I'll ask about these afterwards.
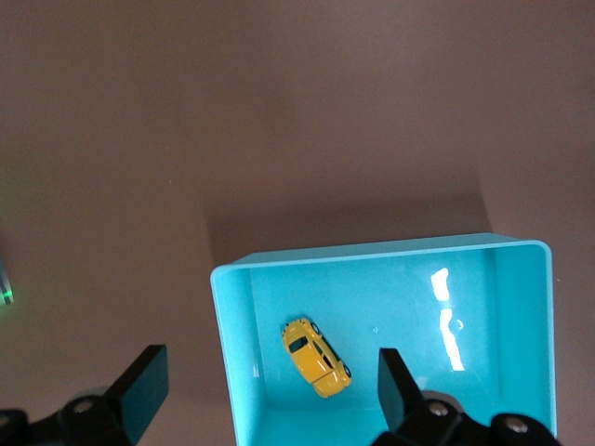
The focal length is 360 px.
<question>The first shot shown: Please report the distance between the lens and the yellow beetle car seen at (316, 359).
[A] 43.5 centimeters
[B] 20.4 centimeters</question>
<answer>[A]</answer>
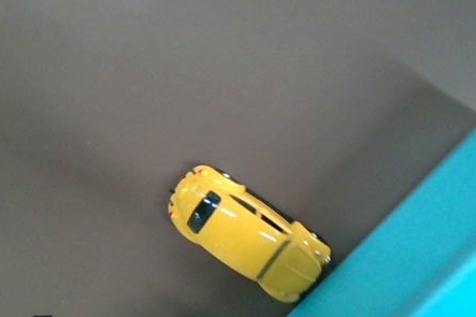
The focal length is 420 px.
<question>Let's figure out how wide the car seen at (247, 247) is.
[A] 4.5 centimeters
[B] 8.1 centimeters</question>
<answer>[A]</answer>
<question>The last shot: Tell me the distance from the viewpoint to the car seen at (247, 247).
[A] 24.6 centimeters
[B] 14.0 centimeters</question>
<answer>[A]</answer>
